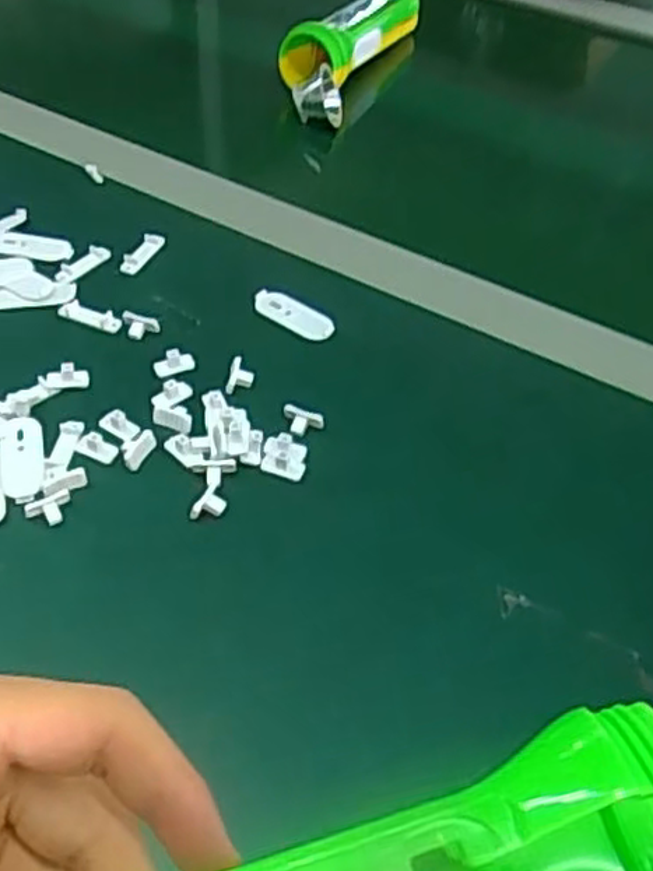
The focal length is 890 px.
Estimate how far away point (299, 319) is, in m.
0.49
